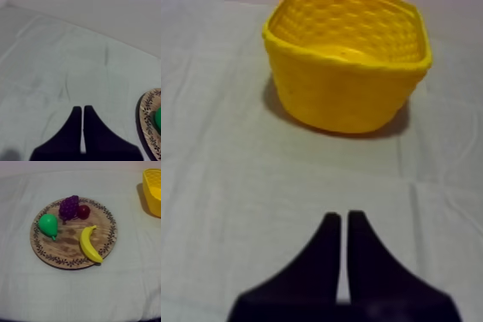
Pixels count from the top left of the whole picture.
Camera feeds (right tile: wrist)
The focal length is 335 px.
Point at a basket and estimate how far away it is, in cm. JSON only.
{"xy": [348, 64], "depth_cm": 28.8}
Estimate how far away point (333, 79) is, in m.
0.30
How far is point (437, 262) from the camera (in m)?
0.30
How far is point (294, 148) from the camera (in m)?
0.35
